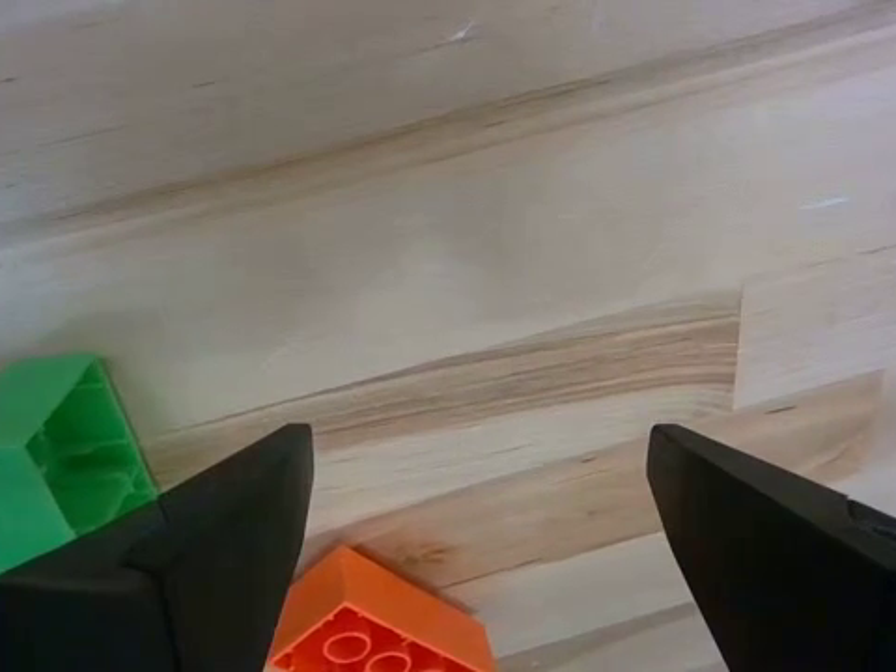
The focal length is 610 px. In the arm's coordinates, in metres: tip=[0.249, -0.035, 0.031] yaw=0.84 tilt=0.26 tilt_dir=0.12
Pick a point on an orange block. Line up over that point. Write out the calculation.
Orange block: at (363, 624)
Going straight down, the gripper lands at: (437, 337)
Offset right in the image ≈ -0.025 m
Offset up in the image ≈ -0.077 m
Image right, in the arm's axes = (cos(yaw), sin(yaw)) = (cos(0.84), sin(0.84)) = (0.667, 0.745)
Image up, in the arm's axes = (-sin(yaw), cos(yaw)) = (-0.745, 0.667)
Move = offset right × image right + offset up × image up = -0.025 × (0.667, 0.745) + (-0.077) × (-0.745, 0.667) = (0.041, -0.070) m
New position = tip + move = (0.249, -0.035) + (0.041, -0.070) = (0.290, -0.105) m
Length of the move = √(0.041² + (-0.070)²) = 0.081 m
Lined up already (within 0.02 m)? 0.081 ≥ 0.02, so no
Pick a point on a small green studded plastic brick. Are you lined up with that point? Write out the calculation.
Small green studded plastic brick: at (10, 467)
Going straight down, the gripper lands at: (437, 337)
Offset right in the image ≈ -0.084 m
Offset up in the image ≈ 0.000 m
Image right, in the arm's axes = (cos(yaw), sin(yaw)) = (cos(0.84), sin(0.84)) = (0.667, 0.745)
Image up, in the arm's axes = (-sin(yaw), cos(yaw)) = (-0.745, 0.667)
Move = offset right × image right + offset up × image up = -0.084 × (0.667, 0.745) + 0.000 × (-0.745, 0.667) = (-0.056, -0.063) m
New position = tip + move = (0.249, -0.035) + (-0.056, -0.063) = (0.193, -0.098) m
Length of the move = √((-0.056)² + (-0.063)²) = 0.084 m
Lined up (within 0.02 m)? 0.084 ≥ 0.02, so no
